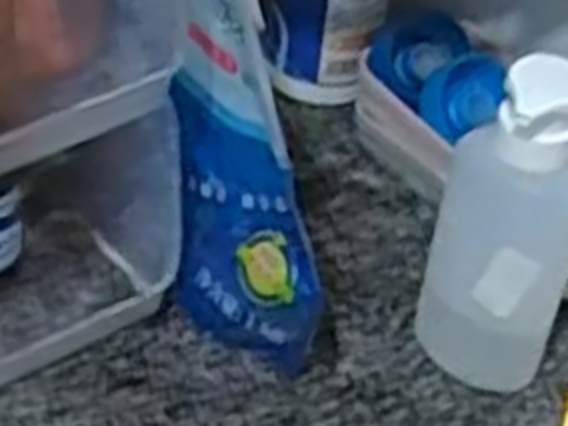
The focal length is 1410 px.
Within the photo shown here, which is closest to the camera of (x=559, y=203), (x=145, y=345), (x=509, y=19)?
(x=559, y=203)

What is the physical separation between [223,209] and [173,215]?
2.4 centimetres

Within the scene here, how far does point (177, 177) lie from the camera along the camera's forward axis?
650mm

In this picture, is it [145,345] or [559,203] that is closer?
[559,203]

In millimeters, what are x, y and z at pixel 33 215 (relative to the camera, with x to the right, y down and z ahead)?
(-127, 1, 702)

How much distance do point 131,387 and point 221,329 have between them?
5.1 centimetres

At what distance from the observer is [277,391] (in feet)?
2.152

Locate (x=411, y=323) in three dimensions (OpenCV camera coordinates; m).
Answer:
(0.062, 0.054, 0.698)

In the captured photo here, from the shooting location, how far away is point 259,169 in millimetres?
660

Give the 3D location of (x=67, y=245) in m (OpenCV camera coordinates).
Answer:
(-0.111, 0.016, 0.715)

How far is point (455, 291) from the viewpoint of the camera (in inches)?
25.28

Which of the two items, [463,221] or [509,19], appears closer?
[463,221]

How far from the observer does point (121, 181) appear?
2.240 feet

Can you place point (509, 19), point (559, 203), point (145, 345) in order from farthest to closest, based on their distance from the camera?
point (509, 19), point (145, 345), point (559, 203)

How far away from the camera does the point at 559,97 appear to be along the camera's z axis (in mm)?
568

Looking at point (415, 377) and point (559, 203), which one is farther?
point (415, 377)

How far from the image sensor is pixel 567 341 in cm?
69.9

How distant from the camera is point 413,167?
2.508 feet

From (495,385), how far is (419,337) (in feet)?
0.145

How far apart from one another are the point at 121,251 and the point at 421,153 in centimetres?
17.2

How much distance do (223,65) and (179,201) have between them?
0.075 meters

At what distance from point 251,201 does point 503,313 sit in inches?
4.86

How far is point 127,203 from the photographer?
0.690 m
